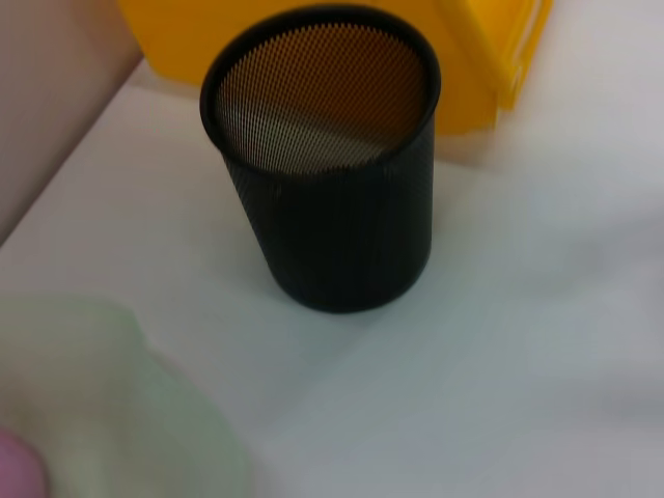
Work out how far pixel (310, 102) is from the camera's viewpoint. Reply in plain English. Answer: I'd say 0.264 m.
How much distance lies between the yellow can at (477, 61) and pixel (25, 77), point to point? Reply in plain English. Answer: About 0.221 m, straight-line.
Distance from camera: which is greater, pixel (399, 183) or pixel (307, 370)? Reply in plain English. Answer: That would be pixel (307, 370).
How much more depth does pixel (25, 77) have than the yellow can at (477, 61)? Reply in plain English. Answer: I'd say 0.062 m.
